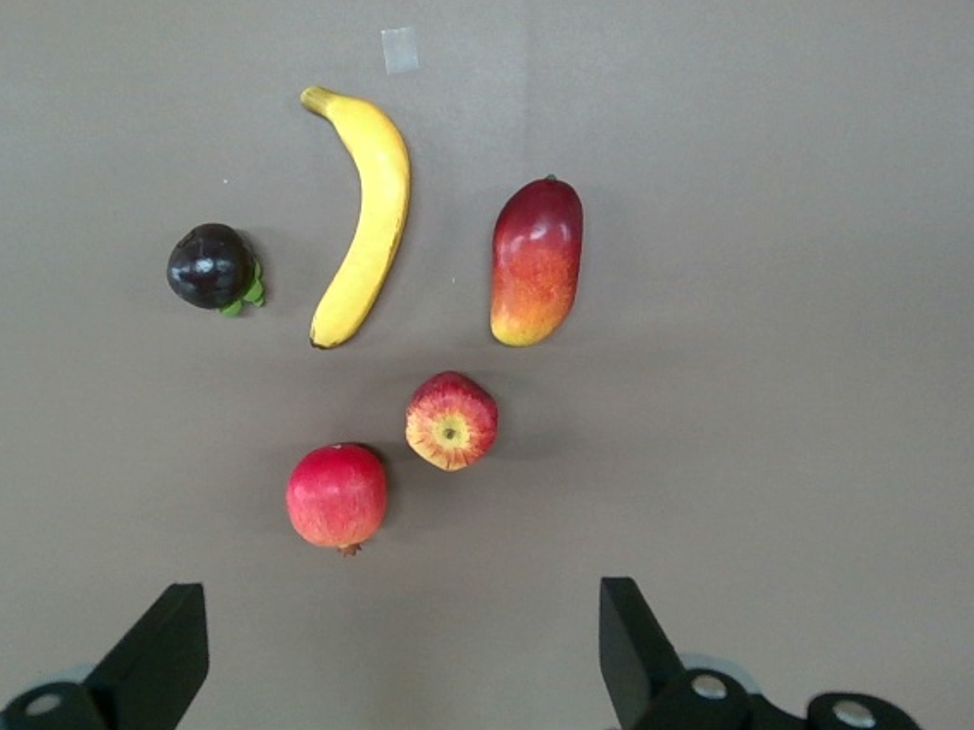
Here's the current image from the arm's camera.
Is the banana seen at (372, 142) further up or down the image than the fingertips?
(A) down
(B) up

(B)

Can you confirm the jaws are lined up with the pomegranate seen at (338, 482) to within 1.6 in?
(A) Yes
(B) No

(B)

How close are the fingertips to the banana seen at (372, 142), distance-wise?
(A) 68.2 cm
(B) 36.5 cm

(B)

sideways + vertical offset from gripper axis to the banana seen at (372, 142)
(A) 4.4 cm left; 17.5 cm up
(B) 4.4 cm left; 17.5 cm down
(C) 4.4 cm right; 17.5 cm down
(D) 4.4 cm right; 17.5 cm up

(A)

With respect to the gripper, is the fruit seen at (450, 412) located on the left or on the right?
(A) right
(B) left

(A)

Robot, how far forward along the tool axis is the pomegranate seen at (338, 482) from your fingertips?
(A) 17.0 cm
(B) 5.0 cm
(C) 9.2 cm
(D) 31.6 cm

(D)

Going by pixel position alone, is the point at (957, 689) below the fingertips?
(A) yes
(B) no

(A)

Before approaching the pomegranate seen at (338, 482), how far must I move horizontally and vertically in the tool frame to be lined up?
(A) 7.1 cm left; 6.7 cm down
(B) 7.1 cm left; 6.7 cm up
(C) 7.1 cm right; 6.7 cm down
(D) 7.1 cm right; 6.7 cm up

(A)

